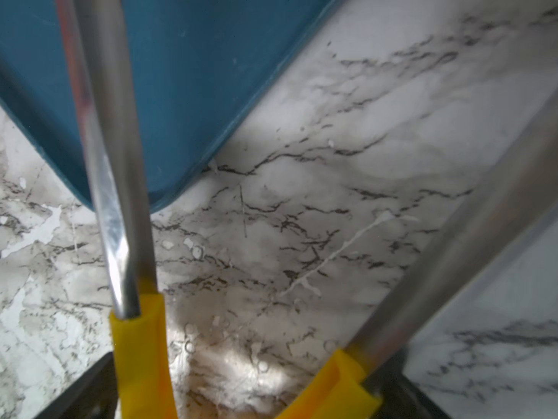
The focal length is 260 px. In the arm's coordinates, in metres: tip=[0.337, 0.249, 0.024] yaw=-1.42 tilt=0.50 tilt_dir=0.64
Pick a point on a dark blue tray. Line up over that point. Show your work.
Dark blue tray: at (211, 50)
Spot straight below the gripper: (248, 356)
Offset right in the picture: about -0.014 m
Offset up in the picture: about 0.110 m
Picture right, in the arm's axes = (cos(yaw), sin(yaw)) = (cos(-1.42), sin(-1.42)) = (0.150, -0.989)
Picture up, in the arm's axes = (-sin(yaw), cos(yaw)) = (0.989, 0.150)
Move = offset right * picture right + offset up * picture up = -0.014 * (0.150, -0.989) + 0.110 * (0.989, 0.150) = (0.107, 0.030) m
New position = tip + move = (0.337, 0.249) + (0.107, 0.030) = (0.444, 0.279) m
Distance to move = sqrt(0.107^2 + 0.030^2) = 0.111 m
Lined up before the move (within 0.02 m)? 0.111 >= 0.02, so no
